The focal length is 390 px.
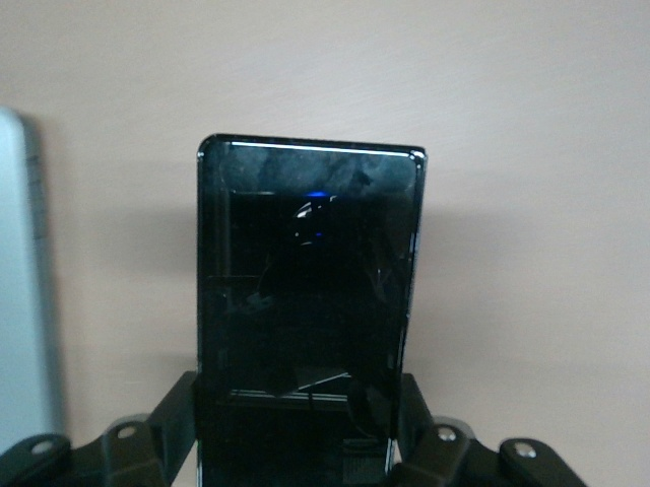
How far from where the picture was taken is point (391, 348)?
0.130 m

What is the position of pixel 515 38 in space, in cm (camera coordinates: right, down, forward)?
(7.5, -8.2, 15.4)

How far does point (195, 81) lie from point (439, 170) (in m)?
0.109

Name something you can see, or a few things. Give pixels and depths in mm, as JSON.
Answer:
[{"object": "phone", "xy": [310, 304], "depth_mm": 127}]

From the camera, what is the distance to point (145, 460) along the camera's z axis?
9.7 cm

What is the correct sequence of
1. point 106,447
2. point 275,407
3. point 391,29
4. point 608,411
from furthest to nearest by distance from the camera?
point 608,411 → point 391,29 → point 275,407 → point 106,447

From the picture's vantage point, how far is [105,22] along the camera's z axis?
0.529 feet

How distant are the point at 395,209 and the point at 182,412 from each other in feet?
0.317

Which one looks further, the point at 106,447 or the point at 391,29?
the point at 391,29

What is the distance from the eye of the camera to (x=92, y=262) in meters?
0.178

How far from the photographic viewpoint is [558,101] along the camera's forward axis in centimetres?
15.8

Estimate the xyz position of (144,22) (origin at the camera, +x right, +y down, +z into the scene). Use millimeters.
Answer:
(-75, -92, 160)

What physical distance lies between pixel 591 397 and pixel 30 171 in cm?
27.1

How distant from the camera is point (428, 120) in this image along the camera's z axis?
16.1 centimetres

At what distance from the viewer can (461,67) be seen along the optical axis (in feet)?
0.516

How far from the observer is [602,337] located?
0.173m

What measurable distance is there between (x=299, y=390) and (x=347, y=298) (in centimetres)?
3.7
